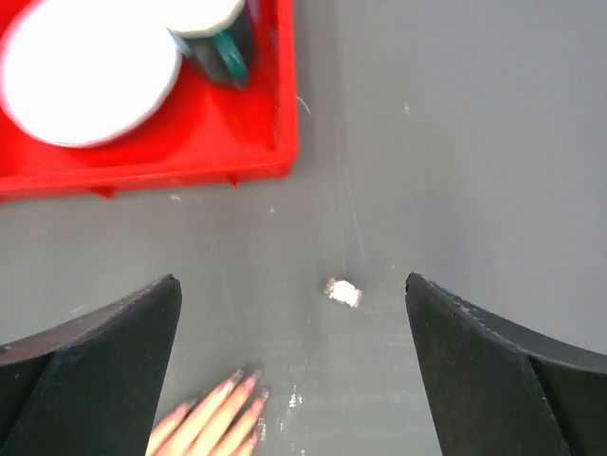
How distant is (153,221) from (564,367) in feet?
1.365

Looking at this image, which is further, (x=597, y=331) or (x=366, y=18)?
(x=366, y=18)

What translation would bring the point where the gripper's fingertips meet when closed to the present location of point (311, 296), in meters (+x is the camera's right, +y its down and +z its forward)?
(0.012, 0.047, 0.230)

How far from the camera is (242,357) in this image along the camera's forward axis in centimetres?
37.3

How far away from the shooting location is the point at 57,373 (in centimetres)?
7.2

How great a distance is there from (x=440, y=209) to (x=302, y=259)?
153mm

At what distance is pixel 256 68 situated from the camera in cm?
44.3

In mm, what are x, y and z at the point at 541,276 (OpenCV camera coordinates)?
(231, 44, 358)

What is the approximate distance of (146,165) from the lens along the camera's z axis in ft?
1.147

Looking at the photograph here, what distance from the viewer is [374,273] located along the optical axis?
0.377m

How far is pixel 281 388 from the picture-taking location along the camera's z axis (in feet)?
1.188

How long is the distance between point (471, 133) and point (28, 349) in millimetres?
422

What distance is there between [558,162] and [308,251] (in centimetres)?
27.5

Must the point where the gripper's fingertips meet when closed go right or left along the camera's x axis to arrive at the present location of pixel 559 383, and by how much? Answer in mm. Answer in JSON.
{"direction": "right", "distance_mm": 47}

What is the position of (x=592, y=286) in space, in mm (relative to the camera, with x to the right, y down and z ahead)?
(276, 53, 351)

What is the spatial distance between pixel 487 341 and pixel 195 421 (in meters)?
0.326

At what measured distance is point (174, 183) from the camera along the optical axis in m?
0.412

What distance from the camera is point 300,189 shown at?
40.7 cm

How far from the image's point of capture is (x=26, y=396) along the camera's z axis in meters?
0.064

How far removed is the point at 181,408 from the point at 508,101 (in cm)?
46.7

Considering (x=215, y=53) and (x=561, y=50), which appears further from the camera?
(x=561, y=50)

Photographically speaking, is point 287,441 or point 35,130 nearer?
point 287,441

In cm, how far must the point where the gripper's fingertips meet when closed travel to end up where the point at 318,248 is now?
24.2

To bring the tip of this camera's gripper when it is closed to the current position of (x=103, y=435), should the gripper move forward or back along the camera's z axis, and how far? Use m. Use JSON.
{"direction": "back", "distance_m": 0.060}

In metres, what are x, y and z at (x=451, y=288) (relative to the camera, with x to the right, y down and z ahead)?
(0.146, 0.056, 0.365)
